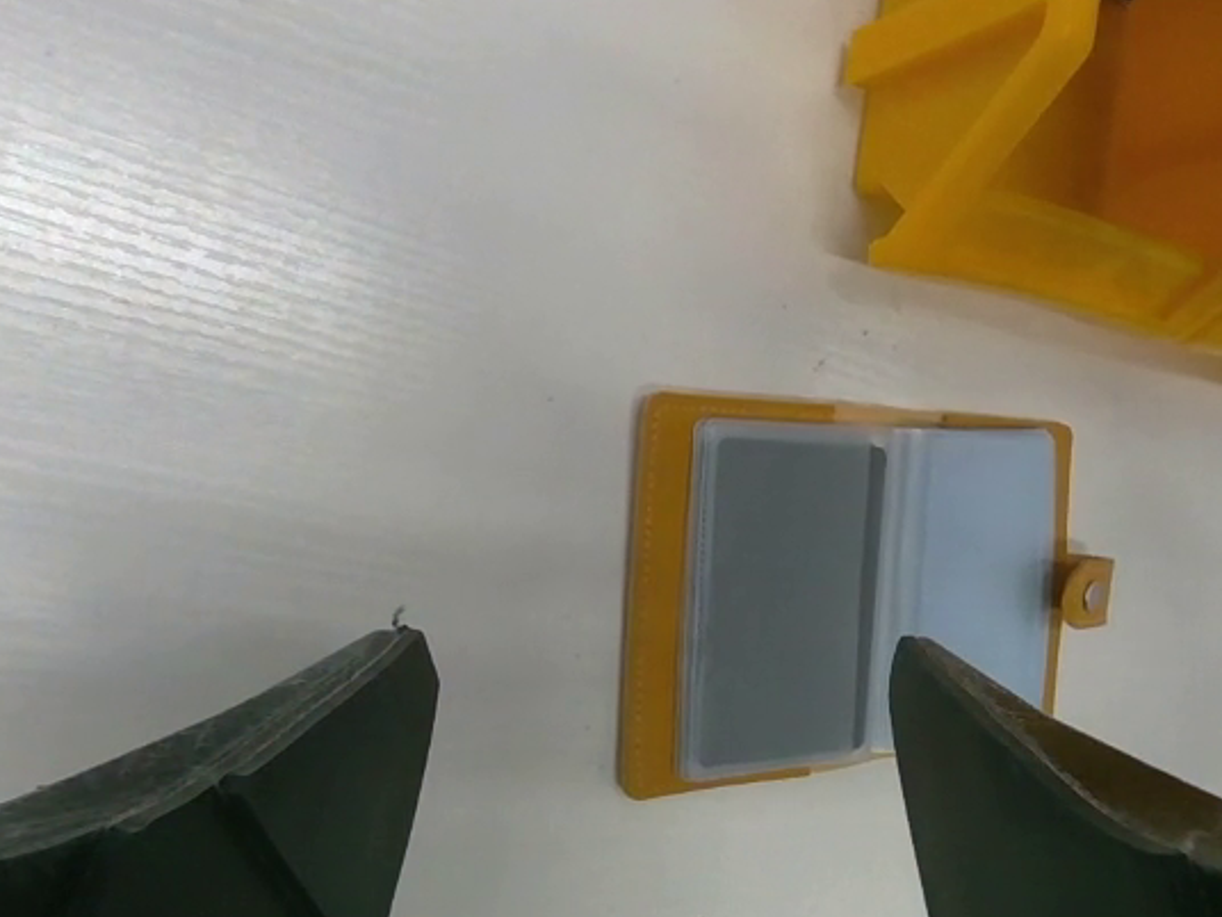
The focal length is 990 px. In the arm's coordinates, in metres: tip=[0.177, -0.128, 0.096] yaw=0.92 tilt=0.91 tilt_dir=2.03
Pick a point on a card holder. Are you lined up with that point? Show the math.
Card holder: pixel (851, 587)
Where the gripper would land if it went straight down: (477, 578)
Gap right in the picture ≈ 0.109 m
Gap up in the picture ≈ -0.009 m
Picture right, in the arm's axes = (cos(yaw), sin(yaw)) = (cos(0.92), sin(0.92)) = (0.606, 0.796)
Picture up, in the arm's axes = (-sin(yaw), cos(yaw)) = (-0.796, 0.606)
Move = gap right × picture right + gap up × picture up = 0.109 × (0.606, 0.796) + (-0.009) × (-0.796, 0.606) = (0.073, 0.081) m
Goal = tip + move = (0.177, -0.128) + (0.073, 0.081) = (0.250, -0.047) m
Length of the move = √(0.073² + 0.081²) = 0.109 m
Lined up (within 0.02 m)? 0.109 ≥ 0.02, so no
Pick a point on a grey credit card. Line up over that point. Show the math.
Grey credit card: pixel (783, 596)
Where the gripper would land if it went straight down: (477, 578)
Gap right in the picture ≈ 0.086 m
Gap up in the picture ≈ -0.010 m
Picture right, in the arm's axes = (cos(yaw), sin(yaw)) = (cos(0.92), sin(0.92)) = (0.606, 0.796)
Picture up, in the arm's axes = (-sin(yaw), cos(yaw)) = (-0.796, 0.606)
Move = gap right × picture right + gap up × picture up = 0.086 × (0.606, 0.796) + (-0.010) × (-0.796, 0.606) = (0.060, 0.062) m
Goal = tip + move = (0.177, -0.128) + (0.060, 0.062) = (0.237, -0.066) m
Length of the move = √(0.060² + 0.062²) = 0.086 m
Lined up before moving (within 0.02 m)? 0.086 ≥ 0.02, so no
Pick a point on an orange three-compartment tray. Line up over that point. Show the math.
Orange three-compartment tray: pixel (1008, 213)
Where the gripper would land if it went straight down: (477, 578)
Gap right in the picture ≈ 0.117 m
Gap up in the picture ≈ 0.087 m
Picture right, in the arm's axes = (cos(yaw), sin(yaw)) = (cos(0.92), sin(0.92)) = (0.606, 0.796)
Picture up, in the arm's axes = (-sin(yaw), cos(yaw)) = (-0.796, 0.606)
Move = gap right × picture right + gap up × picture up = 0.117 × (0.606, 0.796) + 0.087 × (-0.796, 0.606) = (0.002, 0.146) m
Goal = tip + move = (0.177, -0.128) + (0.002, 0.146) = (0.179, 0.018) m
Length of the move = √(0.002² + 0.146²) = 0.146 m
Lined up before moving (within 0.02 m)? 0.146 ≥ 0.02, so no
